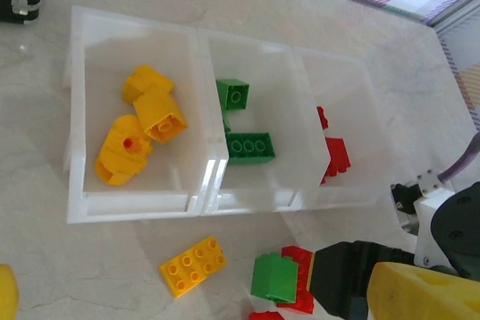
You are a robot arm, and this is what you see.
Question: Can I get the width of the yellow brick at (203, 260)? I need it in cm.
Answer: 3.1 cm

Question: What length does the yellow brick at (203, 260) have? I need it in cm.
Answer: 6.5 cm

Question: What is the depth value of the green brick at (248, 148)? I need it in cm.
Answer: 39.6 cm

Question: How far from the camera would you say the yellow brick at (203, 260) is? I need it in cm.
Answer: 33.8 cm

